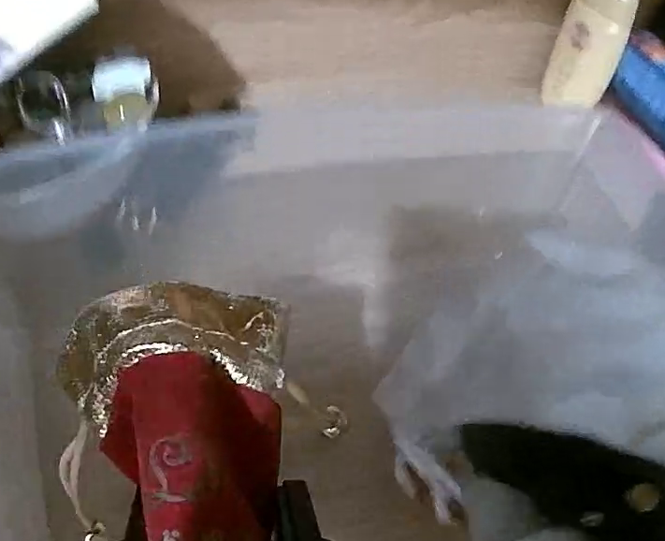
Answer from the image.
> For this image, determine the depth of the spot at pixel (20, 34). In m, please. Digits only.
0.156
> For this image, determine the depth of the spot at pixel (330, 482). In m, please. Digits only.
0.174
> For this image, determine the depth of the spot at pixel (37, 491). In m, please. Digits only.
0.148
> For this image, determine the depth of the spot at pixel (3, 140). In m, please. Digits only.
0.169
